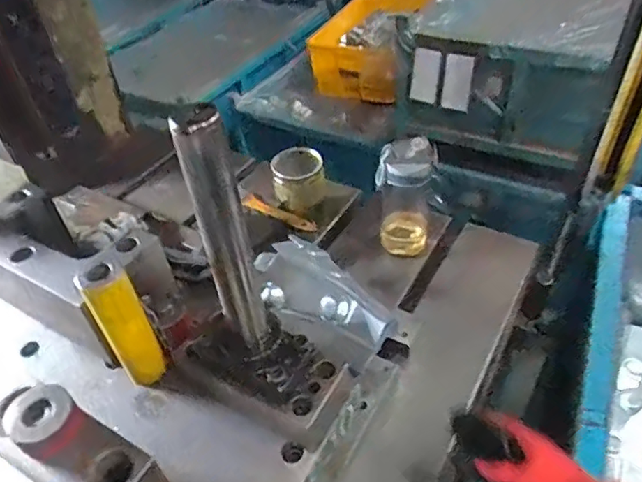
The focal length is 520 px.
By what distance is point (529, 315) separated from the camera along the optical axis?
2.764 feet

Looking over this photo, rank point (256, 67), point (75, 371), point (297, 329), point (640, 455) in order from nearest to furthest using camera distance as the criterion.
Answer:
point (75, 371) → point (297, 329) → point (640, 455) → point (256, 67)

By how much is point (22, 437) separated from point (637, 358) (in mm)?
1093

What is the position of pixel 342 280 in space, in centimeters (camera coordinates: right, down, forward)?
(2.7, 4.9, 64.3)

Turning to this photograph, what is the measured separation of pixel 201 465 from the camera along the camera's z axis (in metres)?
0.45

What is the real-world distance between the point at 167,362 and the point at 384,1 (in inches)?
78.16

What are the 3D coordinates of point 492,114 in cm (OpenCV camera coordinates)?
(51.6, -38.3, 159.2)

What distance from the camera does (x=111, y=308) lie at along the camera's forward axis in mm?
433

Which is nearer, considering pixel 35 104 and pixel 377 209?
pixel 35 104

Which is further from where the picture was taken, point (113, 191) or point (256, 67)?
point (256, 67)

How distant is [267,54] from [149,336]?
2461 mm

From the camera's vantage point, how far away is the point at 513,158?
1750mm

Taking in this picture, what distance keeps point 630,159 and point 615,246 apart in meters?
0.17

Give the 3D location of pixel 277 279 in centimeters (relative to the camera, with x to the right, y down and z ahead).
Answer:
(-5.5, 4.9, 65.1)

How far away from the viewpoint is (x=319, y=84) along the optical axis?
2231 millimetres

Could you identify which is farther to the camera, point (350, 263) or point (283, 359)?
point (350, 263)

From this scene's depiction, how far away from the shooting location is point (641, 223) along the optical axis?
97.8 centimetres

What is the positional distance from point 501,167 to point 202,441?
5.200 feet

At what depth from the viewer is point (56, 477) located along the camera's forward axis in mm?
339

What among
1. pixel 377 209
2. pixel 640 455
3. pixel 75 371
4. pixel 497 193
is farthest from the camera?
pixel 497 193

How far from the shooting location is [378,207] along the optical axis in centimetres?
78.9

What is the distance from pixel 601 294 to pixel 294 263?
658 mm

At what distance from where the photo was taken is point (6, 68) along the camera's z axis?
393 millimetres
